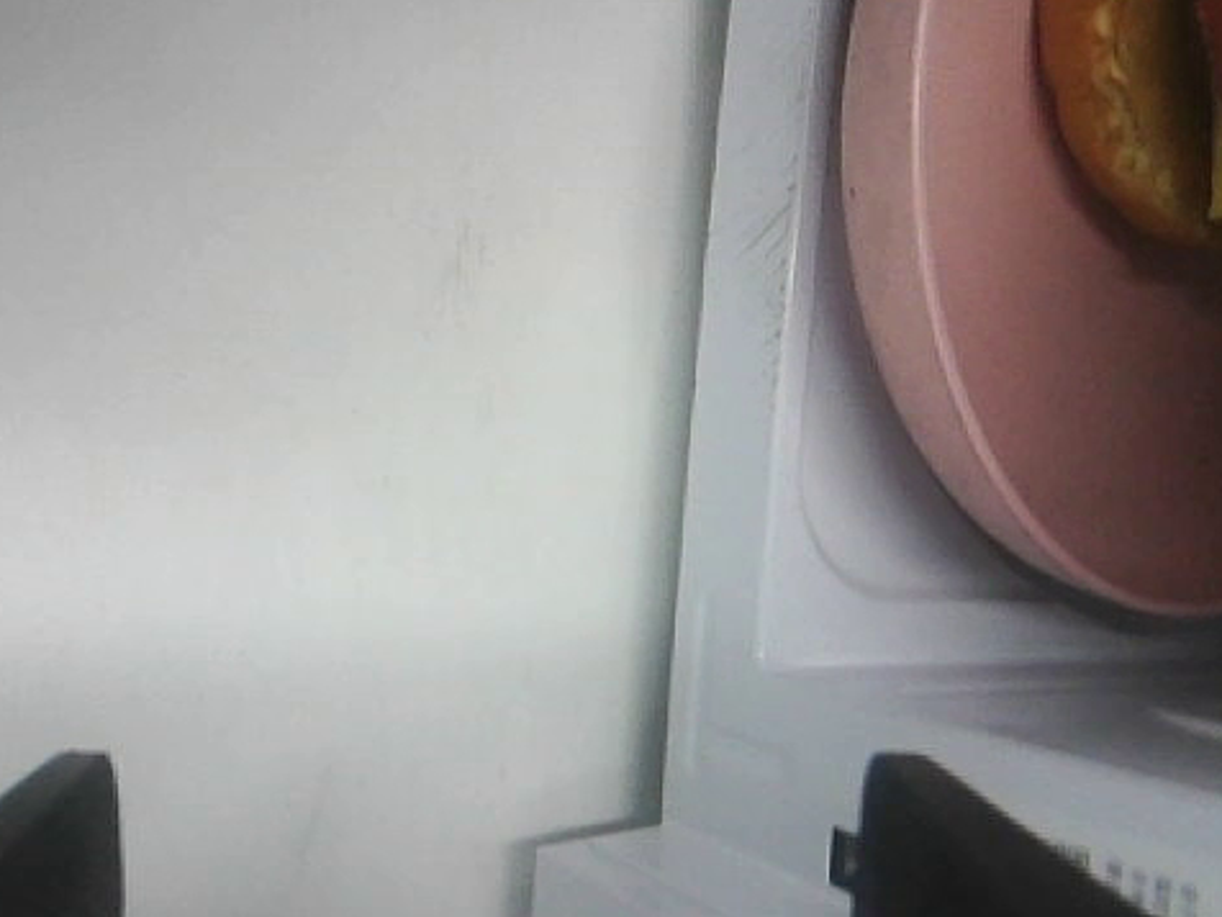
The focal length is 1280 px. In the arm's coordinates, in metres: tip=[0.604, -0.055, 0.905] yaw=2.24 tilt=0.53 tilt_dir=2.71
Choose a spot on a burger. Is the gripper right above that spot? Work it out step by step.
Burger: pixel (1177, 44)
Where the gripper would land: (125, 577)
Error right in the image ≈ 0.199 m
Error up in the image ≈ 0.107 m
Image right, in the arm's axes = (cos(yaw), sin(yaw)) = (cos(2.24), sin(2.24)) = (-0.620, 0.784)
Image up, in the arm's axes = (-sin(yaw), cos(yaw)) = (-0.784, -0.620)
Move = error right * image right + error up * image up = 0.199 * (-0.620, 0.784) + 0.107 * (-0.784, -0.620) = (-0.207, 0.090) m
Goal = tip + move = (0.604, -0.055) + (-0.207, 0.090) = (0.397, 0.035) m
Distance to move = sqrt((-0.207)^2 + 0.090^2) = 0.226 m
Lined up (within 0.02 m)? 0.226 >= 0.02, so no
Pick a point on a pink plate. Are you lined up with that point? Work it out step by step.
Pink plate: pixel (1102, 389)
Where the gripper would land: (125, 577)
Error right in the image ≈ 0.212 m
Error up in the image ≈ 0.035 m
Image right, in the arm's axes = (cos(yaw), sin(yaw)) = (cos(2.24), sin(2.24)) = (-0.620, 0.784)
Image up, in the arm's axes = (-sin(yaw), cos(yaw)) = (-0.784, -0.620)
Move = error right * image right + error up * image up = 0.212 * (-0.620, 0.784) + 0.035 * (-0.784, -0.620) = (-0.159, 0.145) m
Goal = tip + move = (0.604, -0.055) + (-0.159, 0.145) = (0.445, 0.090) m
Distance to move = sqrt((-0.159)^2 + 0.145^2) = 0.215 m
Lined up (within 0.02 m)? 0.215 >= 0.02, so no
